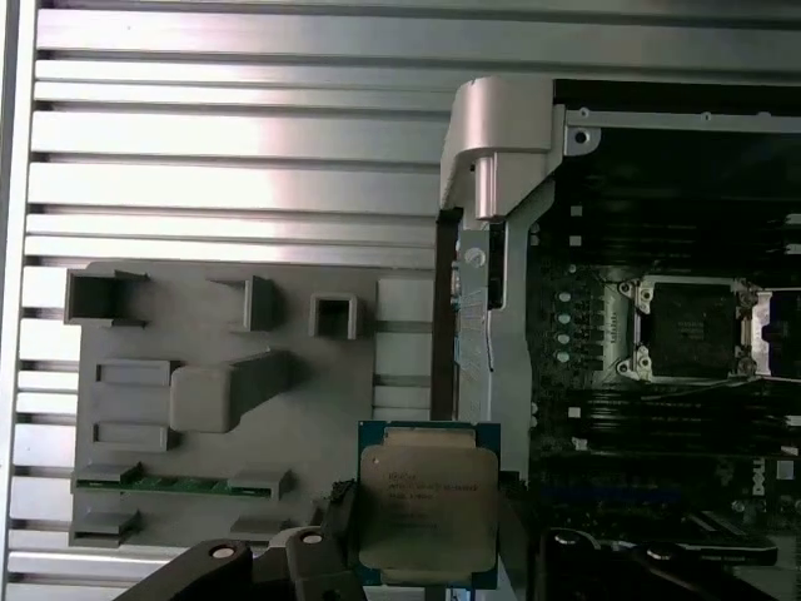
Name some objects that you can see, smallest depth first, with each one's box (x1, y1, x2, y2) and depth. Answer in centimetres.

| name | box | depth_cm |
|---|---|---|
| black computer motherboard | [527, 131, 801, 565] | 34.3 |
| green RAM module | [76, 475, 273, 498] | 34.9 |

